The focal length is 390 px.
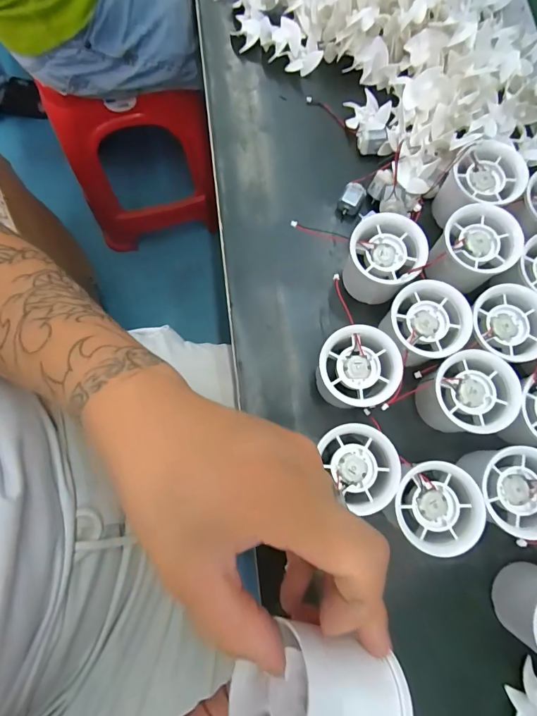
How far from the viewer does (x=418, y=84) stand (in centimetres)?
32.8

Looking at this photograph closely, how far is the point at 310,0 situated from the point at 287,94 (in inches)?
3.17

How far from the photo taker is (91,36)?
23.55 inches

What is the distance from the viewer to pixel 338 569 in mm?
134

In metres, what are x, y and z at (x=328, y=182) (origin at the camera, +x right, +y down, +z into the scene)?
(0.055, -0.160, 0.359)

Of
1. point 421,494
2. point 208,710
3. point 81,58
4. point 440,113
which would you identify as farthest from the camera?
point 81,58

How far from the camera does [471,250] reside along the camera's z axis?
29.6 centimetres

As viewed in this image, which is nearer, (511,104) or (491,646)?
(491,646)

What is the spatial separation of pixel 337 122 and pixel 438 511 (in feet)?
1.128

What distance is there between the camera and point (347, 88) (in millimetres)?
375

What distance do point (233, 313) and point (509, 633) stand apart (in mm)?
316

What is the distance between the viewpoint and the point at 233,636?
15.1 centimetres

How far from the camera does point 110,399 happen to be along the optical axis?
189 mm

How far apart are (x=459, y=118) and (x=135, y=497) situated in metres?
0.372

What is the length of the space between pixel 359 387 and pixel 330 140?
0.792 ft

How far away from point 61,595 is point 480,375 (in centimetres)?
36.0

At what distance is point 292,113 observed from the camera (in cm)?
37.7

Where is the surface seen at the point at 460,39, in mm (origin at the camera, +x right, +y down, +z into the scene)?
(161, -267, 330)

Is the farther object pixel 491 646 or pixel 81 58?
pixel 81 58

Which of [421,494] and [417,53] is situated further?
[417,53]

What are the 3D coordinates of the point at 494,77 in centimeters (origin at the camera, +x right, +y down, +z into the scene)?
(19.1, -23.7, 33.2)

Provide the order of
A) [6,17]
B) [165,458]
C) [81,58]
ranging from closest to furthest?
[165,458] → [6,17] → [81,58]

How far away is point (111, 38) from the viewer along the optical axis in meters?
0.612
